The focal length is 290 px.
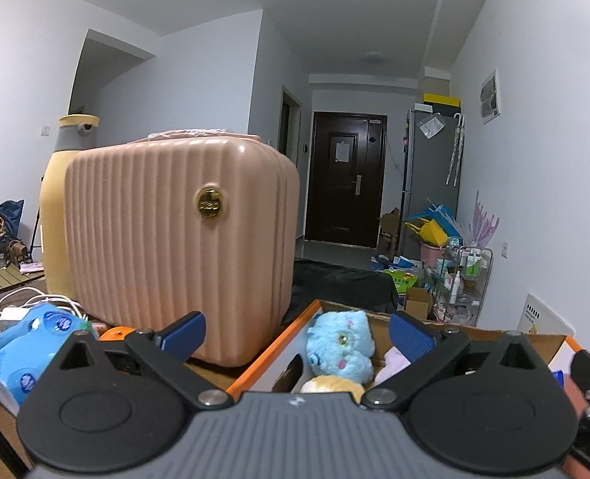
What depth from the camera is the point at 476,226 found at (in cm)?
181.1

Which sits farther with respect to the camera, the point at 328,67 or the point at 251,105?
the point at 328,67

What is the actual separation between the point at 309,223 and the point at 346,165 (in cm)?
108.0

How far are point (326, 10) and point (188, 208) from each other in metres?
2.904

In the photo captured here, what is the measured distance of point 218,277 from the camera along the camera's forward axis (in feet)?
0.799

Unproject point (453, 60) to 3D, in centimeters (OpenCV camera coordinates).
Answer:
(174.4, -198.8, 236.6)

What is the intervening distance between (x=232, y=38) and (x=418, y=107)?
6.344 feet

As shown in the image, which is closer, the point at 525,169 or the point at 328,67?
the point at 525,169

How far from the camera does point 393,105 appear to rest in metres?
3.888

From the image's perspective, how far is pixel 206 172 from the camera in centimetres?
23.0

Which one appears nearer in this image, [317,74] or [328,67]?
[328,67]

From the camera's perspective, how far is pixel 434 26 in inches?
73.84

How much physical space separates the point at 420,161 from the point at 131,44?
3.230 m

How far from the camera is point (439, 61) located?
8.282 feet

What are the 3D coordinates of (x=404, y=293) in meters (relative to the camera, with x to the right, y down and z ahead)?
(0.846, 0.420, 2.090)

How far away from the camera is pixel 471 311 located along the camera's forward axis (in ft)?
5.189

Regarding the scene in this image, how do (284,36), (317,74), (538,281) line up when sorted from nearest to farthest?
1. (538,281)
2. (284,36)
3. (317,74)

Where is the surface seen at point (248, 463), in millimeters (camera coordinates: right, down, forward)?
(-8, 39, 39)

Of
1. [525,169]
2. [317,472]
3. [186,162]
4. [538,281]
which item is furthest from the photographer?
[525,169]

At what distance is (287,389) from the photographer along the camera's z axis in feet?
0.709

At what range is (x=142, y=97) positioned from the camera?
265.7cm

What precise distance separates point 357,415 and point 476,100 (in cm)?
260.8

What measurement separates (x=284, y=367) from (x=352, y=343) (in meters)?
0.073
